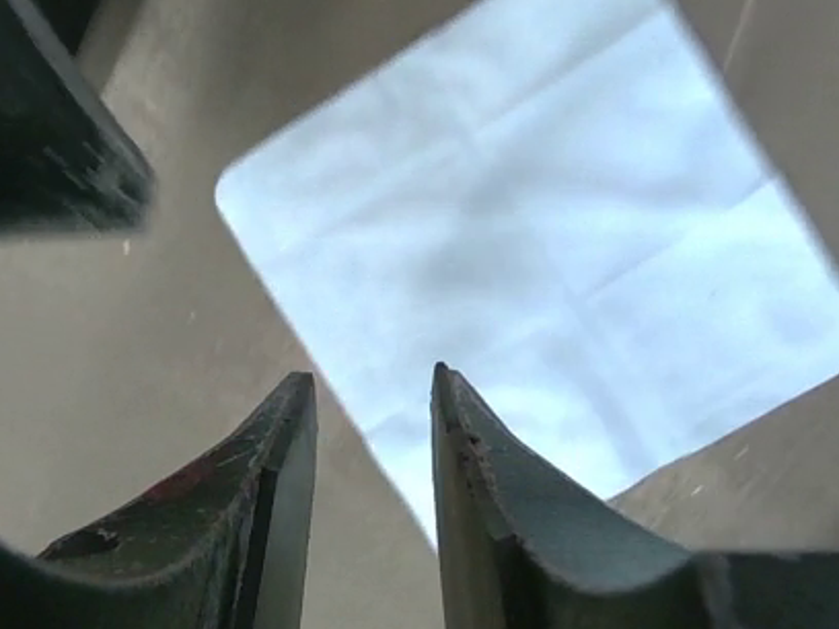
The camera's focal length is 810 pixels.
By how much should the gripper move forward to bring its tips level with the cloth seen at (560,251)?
about 2.8 inches
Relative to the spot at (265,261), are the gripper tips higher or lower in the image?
lower
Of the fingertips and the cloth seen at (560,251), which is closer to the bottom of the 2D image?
the fingertips
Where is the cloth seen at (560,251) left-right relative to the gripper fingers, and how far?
right 2.0 inches
